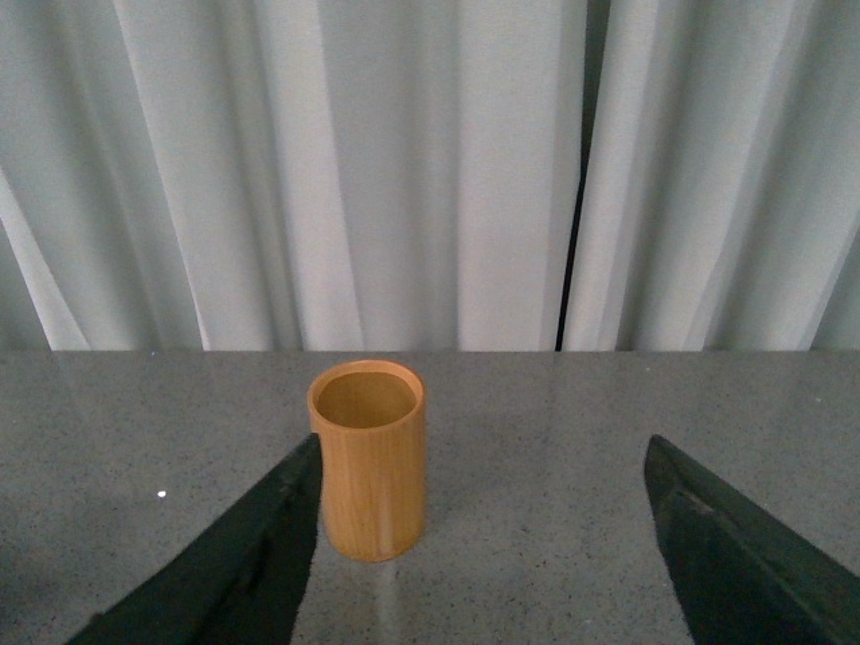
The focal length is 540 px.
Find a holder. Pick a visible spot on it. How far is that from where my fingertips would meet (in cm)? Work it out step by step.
Where the fingertips would meet: pixel (473, 449), depth ~ 10.0 cm
Holder: pixel (370, 458), depth ~ 33.8 cm
Forward = object depth - fingertip depth = 33.8 - 10.0 = 23.8 cm
Right of the fingertips ~ -4.6 cm
Down from the fingertips ~ 5.9 cm
Distance = sqrt(forward**2 + right**2 + down**2) = sqrt(23.8**2 + (-4.6)**2 + 5.9**2) = 24.9 cm
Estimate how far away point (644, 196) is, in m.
0.593
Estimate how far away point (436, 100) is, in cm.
54.8
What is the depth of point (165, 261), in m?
0.667
